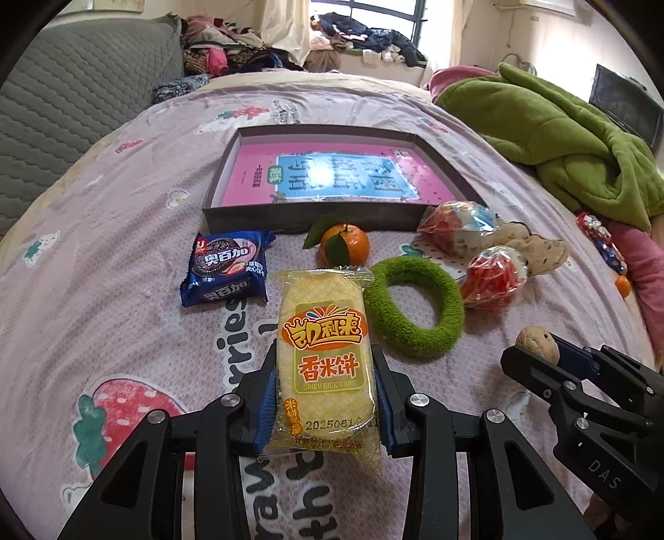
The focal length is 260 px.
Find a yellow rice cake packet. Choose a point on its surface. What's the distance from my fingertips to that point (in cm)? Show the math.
Where the fingertips would meet: pixel (327, 351), depth ≈ 13.1 cm
Yellow rice cake packet: pixel (326, 394), depth ≈ 8.9 cm
Forward = object depth - fingertip depth = 8.9 - 13.1 = -4.2 cm
Right of the fingertips ≈ 0.0 cm
Down from the fingertips ≈ 0.6 cm
Total distance = √(forward² + right² + down²) = √((-4.2)² + 0.0² + 0.6²) = 4.2 cm
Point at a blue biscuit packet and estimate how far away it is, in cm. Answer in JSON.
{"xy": [227, 265], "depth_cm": 17.2}
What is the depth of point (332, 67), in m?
1.87
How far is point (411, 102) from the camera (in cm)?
62.9
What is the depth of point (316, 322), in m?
0.11
